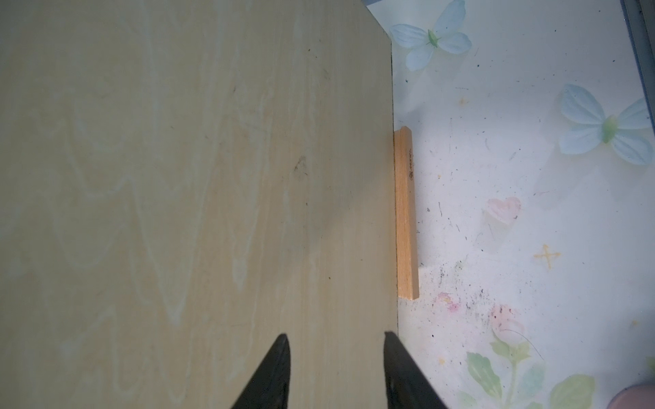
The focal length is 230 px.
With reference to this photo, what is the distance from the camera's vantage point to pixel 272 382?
6.9 centimetres

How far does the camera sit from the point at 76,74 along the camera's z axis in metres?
0.089

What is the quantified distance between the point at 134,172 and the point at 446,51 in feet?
1.325

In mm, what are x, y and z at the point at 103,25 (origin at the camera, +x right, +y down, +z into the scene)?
(-94, -72, 96)

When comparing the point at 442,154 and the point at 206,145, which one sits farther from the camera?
the point at 442,154

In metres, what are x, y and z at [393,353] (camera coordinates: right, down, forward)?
(0.022, 0.046, 0.080)

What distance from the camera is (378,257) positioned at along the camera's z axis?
0.819ft

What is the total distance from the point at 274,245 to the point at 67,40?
4.79 inches

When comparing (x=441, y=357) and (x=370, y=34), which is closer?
(x=370, y=34)

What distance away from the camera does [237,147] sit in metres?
0.136

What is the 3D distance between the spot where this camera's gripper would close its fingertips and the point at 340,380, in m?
0.125

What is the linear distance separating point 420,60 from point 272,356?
404mm

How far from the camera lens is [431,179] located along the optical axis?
12.73 inches

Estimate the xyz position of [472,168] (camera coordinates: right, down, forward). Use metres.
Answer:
(0.191, -0.055, 0.309)

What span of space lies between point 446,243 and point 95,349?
33.0 centimetres

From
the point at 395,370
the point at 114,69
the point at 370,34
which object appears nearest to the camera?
the point at 395,370

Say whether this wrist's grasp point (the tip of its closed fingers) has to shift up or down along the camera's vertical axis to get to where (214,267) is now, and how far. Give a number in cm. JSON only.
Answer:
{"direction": "up", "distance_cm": 2.3}

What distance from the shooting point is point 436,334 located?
0.300m

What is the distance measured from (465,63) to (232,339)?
0.413 meters

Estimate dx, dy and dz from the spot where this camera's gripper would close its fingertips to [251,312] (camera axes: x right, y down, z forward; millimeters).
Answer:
(-48, 5, 41)

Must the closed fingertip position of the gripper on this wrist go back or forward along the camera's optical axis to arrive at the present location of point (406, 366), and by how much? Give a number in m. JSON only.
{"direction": "back", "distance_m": 0.022}

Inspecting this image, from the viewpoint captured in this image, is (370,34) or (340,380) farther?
(370,34)

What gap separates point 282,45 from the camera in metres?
0.166

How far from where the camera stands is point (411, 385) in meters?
0.067

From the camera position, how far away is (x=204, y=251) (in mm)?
119

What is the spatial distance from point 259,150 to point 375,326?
7.67 inches

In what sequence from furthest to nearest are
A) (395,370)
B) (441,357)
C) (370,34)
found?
(441,357) > (370,34) > (395,370)
